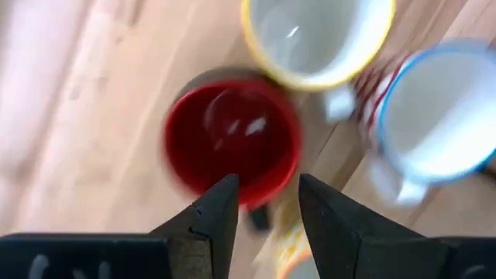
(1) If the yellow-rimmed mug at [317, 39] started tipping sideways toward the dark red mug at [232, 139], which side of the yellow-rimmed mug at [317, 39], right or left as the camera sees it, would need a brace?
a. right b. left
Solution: b.
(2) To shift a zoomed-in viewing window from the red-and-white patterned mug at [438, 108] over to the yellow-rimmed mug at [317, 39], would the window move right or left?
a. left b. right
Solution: a.
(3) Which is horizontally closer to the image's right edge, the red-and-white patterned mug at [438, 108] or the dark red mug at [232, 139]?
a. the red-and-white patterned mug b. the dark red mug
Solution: a.
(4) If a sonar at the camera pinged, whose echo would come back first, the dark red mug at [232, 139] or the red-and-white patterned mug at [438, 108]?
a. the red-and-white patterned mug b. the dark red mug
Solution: a.
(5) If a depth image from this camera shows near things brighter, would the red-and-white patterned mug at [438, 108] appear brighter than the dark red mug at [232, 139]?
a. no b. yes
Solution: b.
